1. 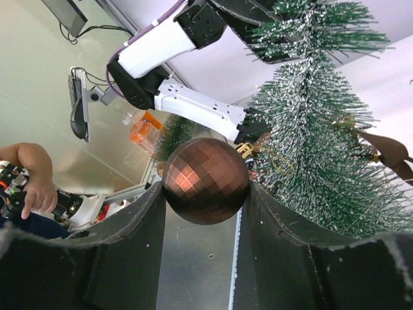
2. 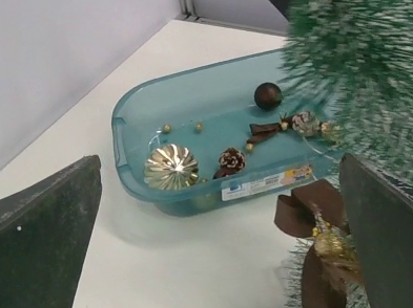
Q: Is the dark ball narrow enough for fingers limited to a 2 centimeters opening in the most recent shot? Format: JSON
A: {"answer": false}
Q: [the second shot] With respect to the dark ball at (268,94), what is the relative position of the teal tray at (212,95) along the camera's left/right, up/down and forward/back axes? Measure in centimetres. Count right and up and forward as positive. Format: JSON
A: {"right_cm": -9.3, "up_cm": -0.3, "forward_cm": 1.8}
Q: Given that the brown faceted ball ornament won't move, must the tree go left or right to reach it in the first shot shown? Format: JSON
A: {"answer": "left"}
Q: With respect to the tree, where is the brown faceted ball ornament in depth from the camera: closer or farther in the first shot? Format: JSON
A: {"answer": "closer"}
